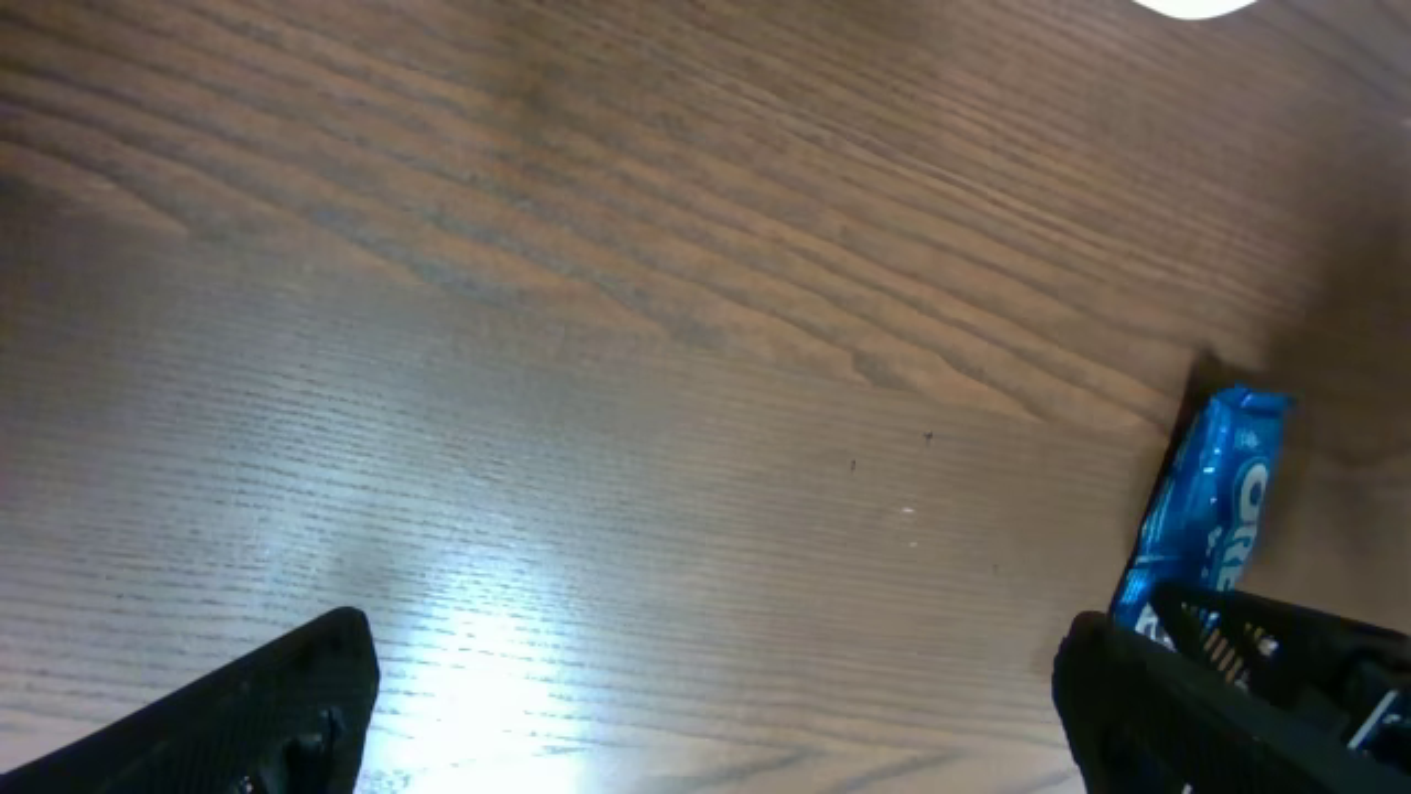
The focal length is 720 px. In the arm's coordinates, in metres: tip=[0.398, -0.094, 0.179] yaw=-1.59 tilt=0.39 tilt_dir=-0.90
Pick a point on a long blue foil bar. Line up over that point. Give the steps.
Long blue foil bar: pixel (1198, 537)
Going straight down, the gripper lands at: (555, 387)
Gap right in the picture ~ 0.306 m
Gap up in the picture ~ -0.085 m
Picture right, in the arm's axes = (cos(yaw), sin(yaw)) = (cos(-1.59), sin(-1.59)) = (-0.019, -1.000)
Picture up, in the arm's axes = (-sin(yaw), cos(yaw)) = (1.000, -0.019)
Move = gap right * picture right + gap up * picture up = 0.306 * (-0.019, -1.000) + (-0.085) * (1.000, -0.019) = (-0.091, -0.304) m
Goal = tip + move = (0.398, -0.094) + (-0.091, -0.304) = (0.307, -0.398) m
Distance to move = sqrt((-0.091)**2 + (-0.304)**2) = 0.317 m
Already lined up (within 0.02 m)? 0.317 >= 0.02, so no
